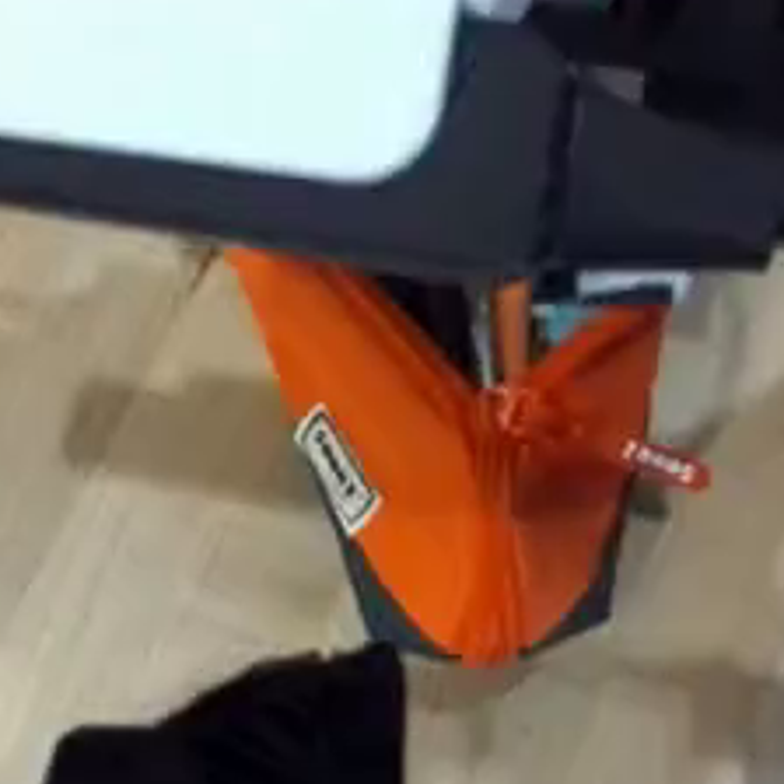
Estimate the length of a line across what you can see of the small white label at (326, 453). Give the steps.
Real size: about 3.6 cm
Edges: (306, 417), (365, 520)
Apparent size = sqrt((365 - 306)^2 + (520 - 417)^2) = 119 px
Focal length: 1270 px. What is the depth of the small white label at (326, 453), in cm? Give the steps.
Depth = focal length * real size / apparent size = 1270 * 3.6 / 119 = 38.4 cm
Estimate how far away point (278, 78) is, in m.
0.134
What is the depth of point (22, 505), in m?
0.420
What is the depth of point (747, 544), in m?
0.412
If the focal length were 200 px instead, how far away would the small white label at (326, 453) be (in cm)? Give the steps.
Depth = focal length * real size / apparent size = 200 * 3.6 / 119 = 6.1 cm
